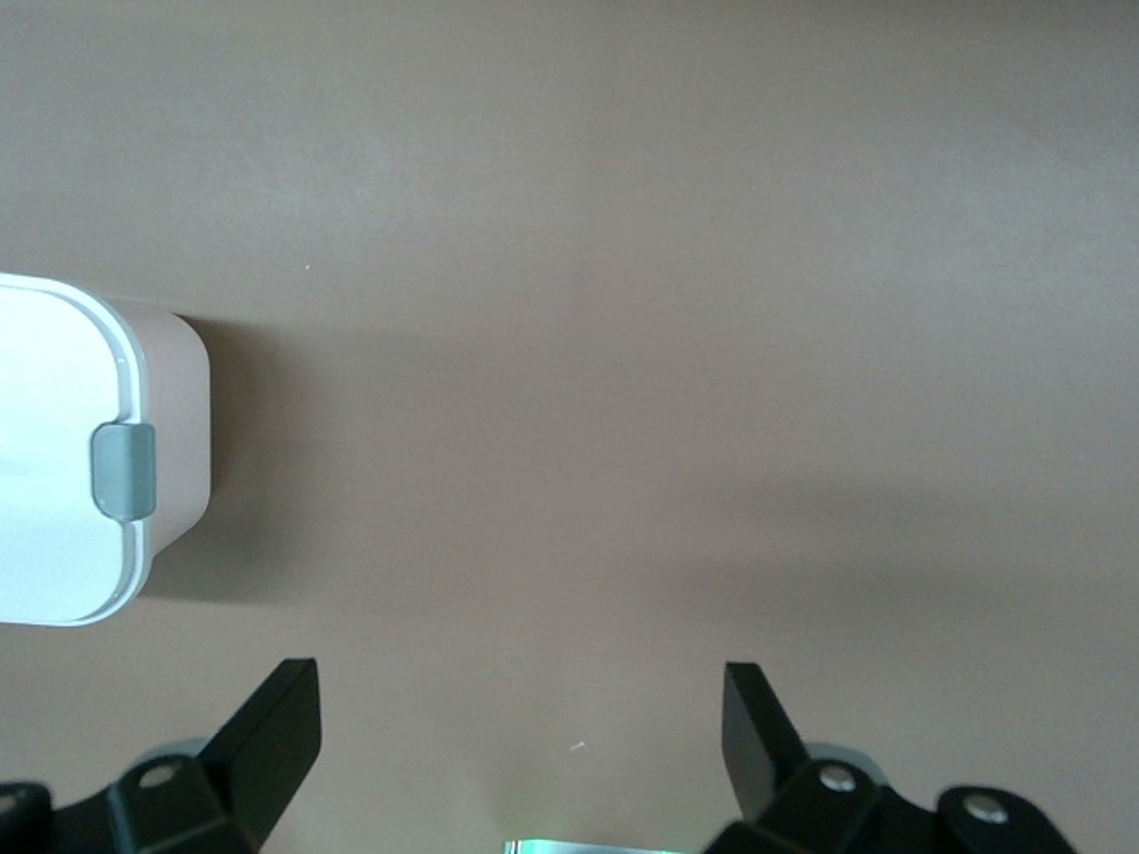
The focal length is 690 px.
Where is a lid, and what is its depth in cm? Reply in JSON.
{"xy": [77, 436], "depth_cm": 42.6}
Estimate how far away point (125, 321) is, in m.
0.430
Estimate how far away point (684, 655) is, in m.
0.628
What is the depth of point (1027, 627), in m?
0.618
